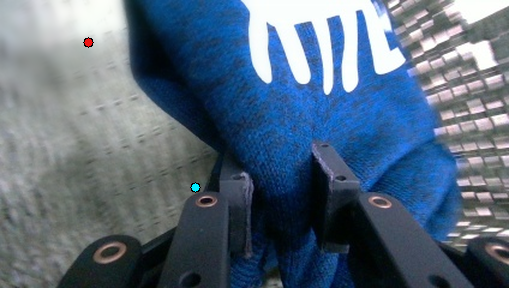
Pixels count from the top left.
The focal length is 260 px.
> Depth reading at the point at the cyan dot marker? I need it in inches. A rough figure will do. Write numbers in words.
seven inches
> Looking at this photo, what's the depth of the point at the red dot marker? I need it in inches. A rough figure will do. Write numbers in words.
seven inches
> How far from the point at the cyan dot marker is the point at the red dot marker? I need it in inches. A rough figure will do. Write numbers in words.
five inches
